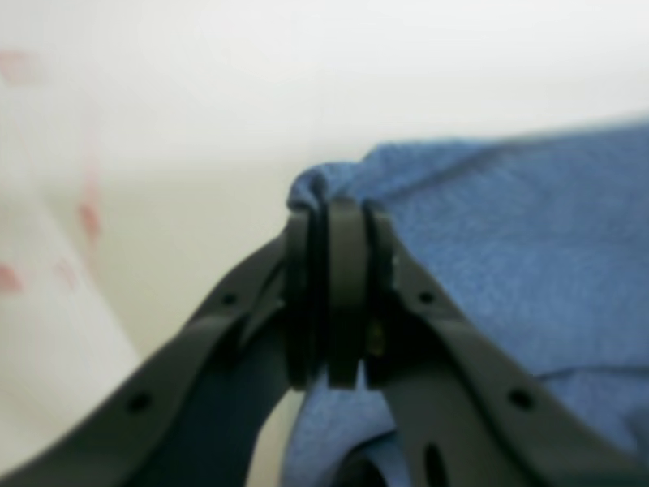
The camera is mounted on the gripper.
Work out how far the spot at (159, 232) is from the spot at (380, 14). Use cm. No need to be exact. Write numbers in words. Answer: Twenty-five centimetres.
Depth reading at the spot at (508, 122) in cm? No need to be exact. Write numbers in words. Answer: Thirty-three centimetres.
Is the spot at (34, 425) nearer to the camera than the spot at (49, 72), or the other way round? Answer: The spot at (34, 425).
